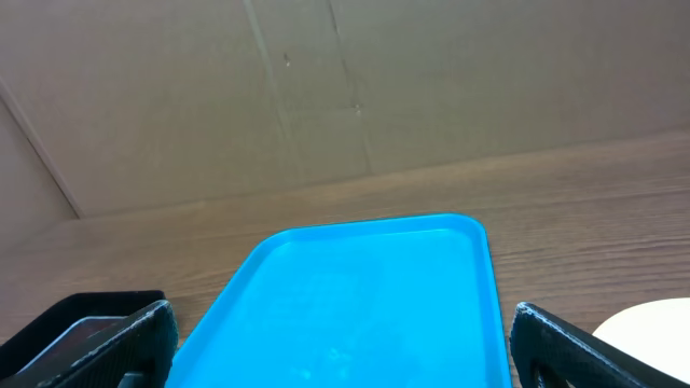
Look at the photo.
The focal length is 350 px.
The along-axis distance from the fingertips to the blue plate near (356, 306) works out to 20.3 centimeters.
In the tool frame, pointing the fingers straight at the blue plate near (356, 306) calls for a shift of 1.3 centimeters right and 18.1 centimeters down.
